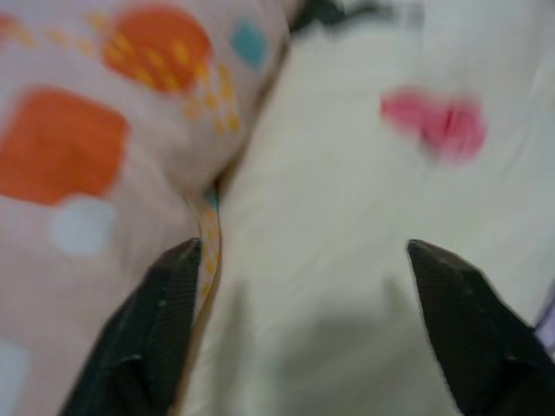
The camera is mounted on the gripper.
- Based on this photo, what's the distance between point column 521, row 165 and point column 403, row 182 (meters)?
- 0.079 m.
- I want the one farther from the camera, point column 55, row 175 or point column 267, row 109.
- Point column 267, row 109.
- In the actual world, point column 61, row 302 is how far from point column 539, row 341 (meters)?
- 0.134 m.
- checking depth order, point column 521, row 165 or point column 539, row 341 nearer the camera?
- Point column 539, row 341.
- Camera distance of point column 403, row 182 (meters)?
- 0.220 m.
